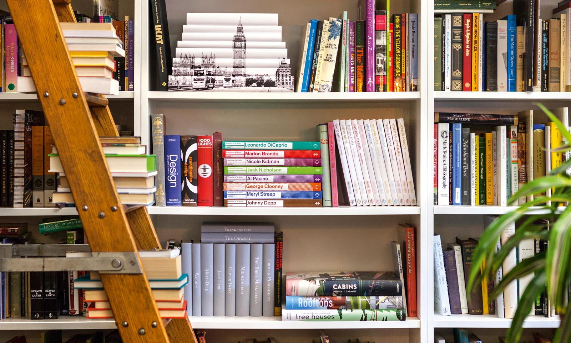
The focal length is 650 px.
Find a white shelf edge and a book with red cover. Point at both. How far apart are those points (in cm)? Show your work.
White shelf edge: pixel (282, 95), depth ≈ 147.3 cm
Book with red cover: pixel (409, 265), depth ≈ 151.7 cm
Difference in the image plane ≈ 49.0 cm
Depth difference = 151.7 - 147.3 = 4.4 cm
Distance = √(difference in the image plane² + depth difference²) = √(49.0² + 4.4²) = 49.2 cm
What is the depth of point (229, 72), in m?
1.472
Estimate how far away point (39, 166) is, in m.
1.478
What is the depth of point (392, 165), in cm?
150.3
